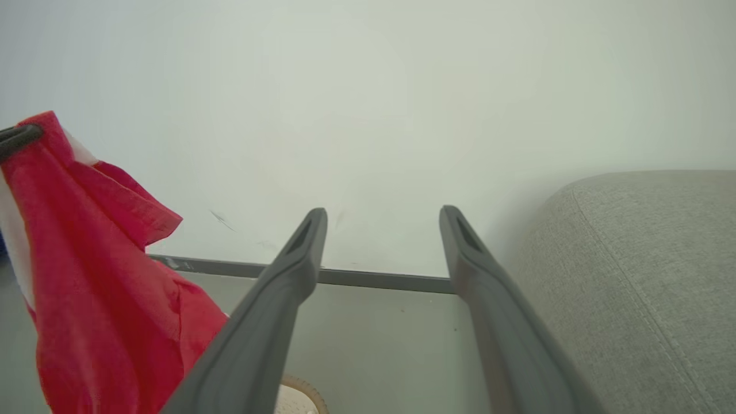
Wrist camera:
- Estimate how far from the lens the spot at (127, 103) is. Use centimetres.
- 44.7 cm
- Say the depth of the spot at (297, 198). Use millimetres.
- 509 mm
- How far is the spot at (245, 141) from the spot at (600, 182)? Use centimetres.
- 48.8 cm
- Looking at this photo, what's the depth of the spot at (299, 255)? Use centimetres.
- 8.3 cm
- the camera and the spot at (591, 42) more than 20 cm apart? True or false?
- true
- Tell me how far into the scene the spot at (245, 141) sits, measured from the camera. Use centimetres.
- 45.3 cm
